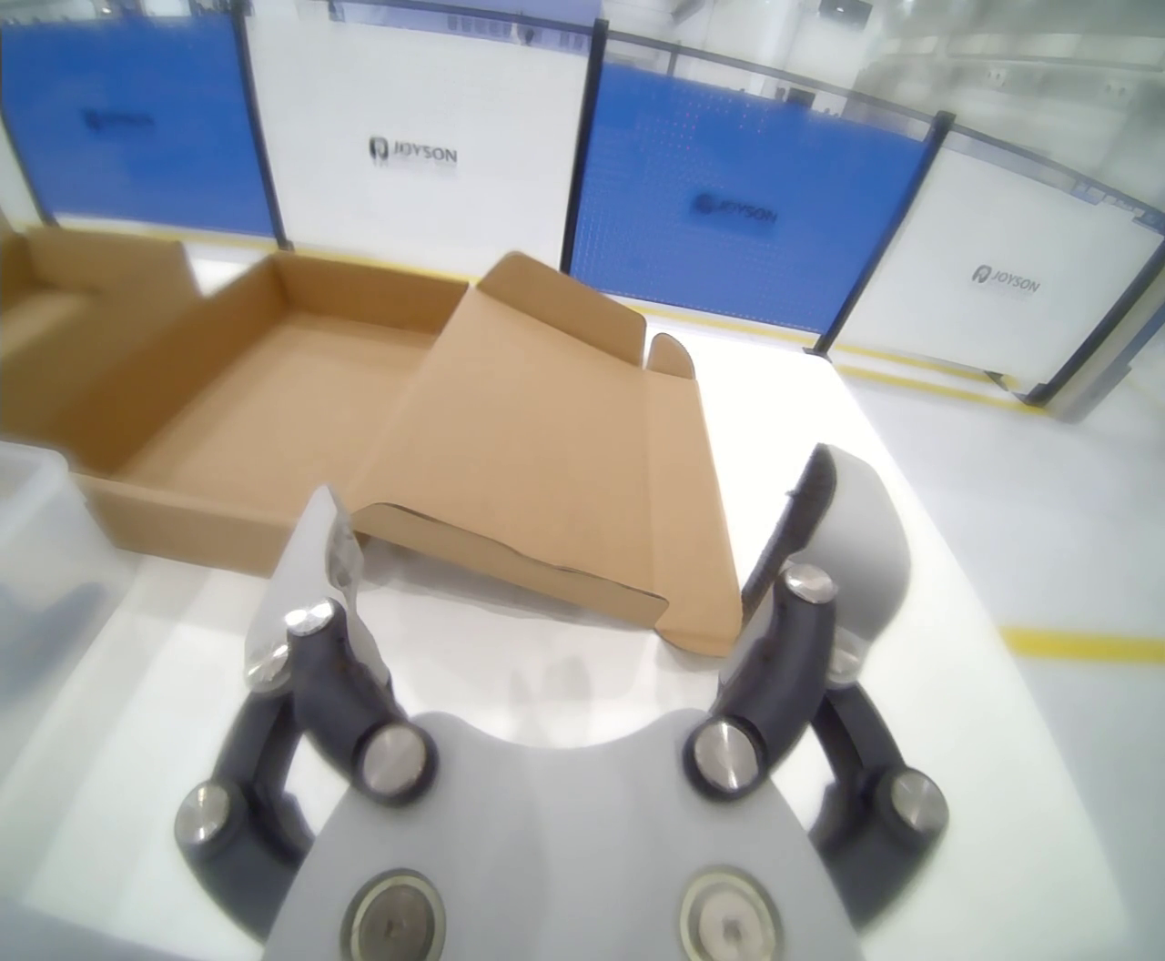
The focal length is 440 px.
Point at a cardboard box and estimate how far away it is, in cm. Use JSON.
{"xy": [495, 429], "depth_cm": 33.3}
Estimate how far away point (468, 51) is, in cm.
166.9
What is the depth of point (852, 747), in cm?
7.3
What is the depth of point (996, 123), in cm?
171.0
